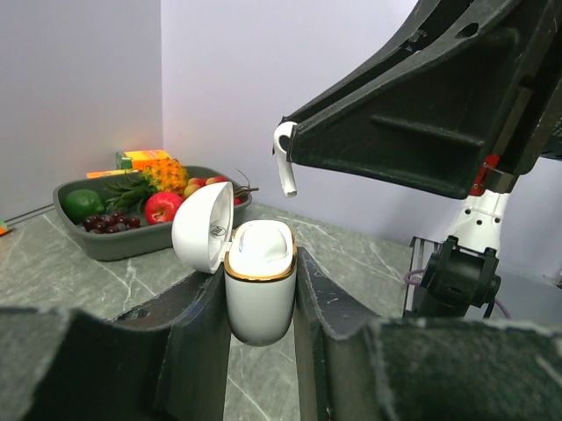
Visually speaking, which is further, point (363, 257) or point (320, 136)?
point (363, 257)

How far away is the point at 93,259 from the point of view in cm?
57.9

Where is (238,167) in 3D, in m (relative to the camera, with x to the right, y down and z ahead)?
(-0.109, -0.117, 0.903)

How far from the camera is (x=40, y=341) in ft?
0.108

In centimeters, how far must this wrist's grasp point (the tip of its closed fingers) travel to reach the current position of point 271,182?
73.5

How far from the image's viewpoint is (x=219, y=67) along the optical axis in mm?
820

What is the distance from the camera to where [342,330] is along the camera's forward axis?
0.217 ft

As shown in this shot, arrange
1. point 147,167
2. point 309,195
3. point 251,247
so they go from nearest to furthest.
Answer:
point 251,247
point 147,167
point 309,195

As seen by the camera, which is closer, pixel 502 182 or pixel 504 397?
pixel 504 397

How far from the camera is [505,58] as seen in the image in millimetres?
130

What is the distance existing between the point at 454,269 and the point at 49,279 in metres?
0.585

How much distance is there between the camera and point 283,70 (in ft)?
2.500

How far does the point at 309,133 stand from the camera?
0.438 ft

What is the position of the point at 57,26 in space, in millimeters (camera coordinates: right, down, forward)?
(-424, -355, 648)

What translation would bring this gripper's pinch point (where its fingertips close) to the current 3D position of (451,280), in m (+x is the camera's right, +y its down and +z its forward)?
(0.229, 0.070, 0.293)

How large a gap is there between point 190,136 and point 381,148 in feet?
2.803

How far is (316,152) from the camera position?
0.449ft

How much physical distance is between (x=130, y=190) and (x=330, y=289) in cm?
68.9

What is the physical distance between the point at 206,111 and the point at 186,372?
0.876 meters

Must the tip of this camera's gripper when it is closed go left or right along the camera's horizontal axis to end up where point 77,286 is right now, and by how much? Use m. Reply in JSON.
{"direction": "left", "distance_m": 0.301}

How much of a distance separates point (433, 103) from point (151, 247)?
0.561m

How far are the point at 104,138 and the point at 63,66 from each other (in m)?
0.179

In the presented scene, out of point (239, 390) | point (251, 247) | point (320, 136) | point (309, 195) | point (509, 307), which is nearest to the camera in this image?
point (251, 247)

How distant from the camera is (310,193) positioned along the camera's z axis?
2.799 ft

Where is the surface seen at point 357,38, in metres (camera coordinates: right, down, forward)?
(0.155, -0.348, 0.679)

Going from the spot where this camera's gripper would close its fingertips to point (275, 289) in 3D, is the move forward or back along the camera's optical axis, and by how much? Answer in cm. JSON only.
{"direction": "back", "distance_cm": 5.1}

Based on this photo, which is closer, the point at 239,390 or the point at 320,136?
the point at 320,136
